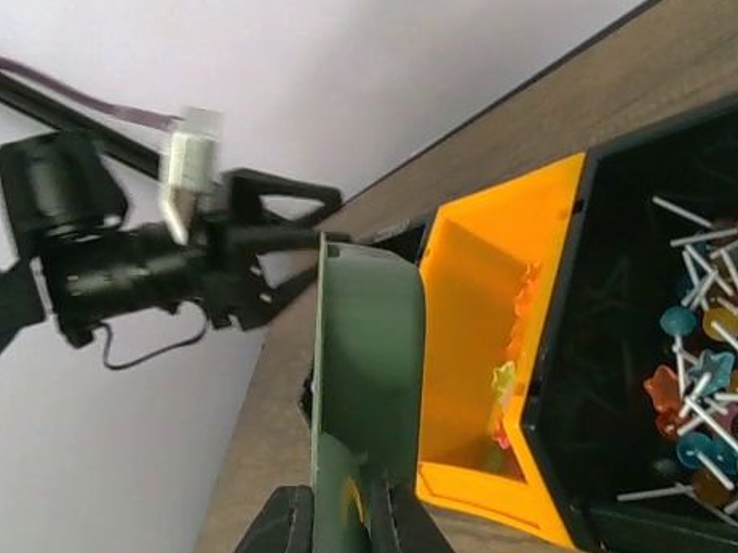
1. What's the depth to point [716, 494], in cm?
approx. 25.1 cm
2. What's the distance from my viewpoint to point [134, 232], in cm?
approx. 40.6 cm
3. Identify whichever of point [208, 275] and point [253, 446] lies farther from the camera.
point [253, 446]
4. Point [345, 222] vs point [505, 5]: is the first one farther from the camera? Yes or no?
yes
5. Depth estimate for point [59, 299], please. (Unit: cm)
approx. 40.0 cm
6. Estimate the real-world distance between point [505, 5] and point [208, 275]. (Unit: cm)
approx. 33.9 cm
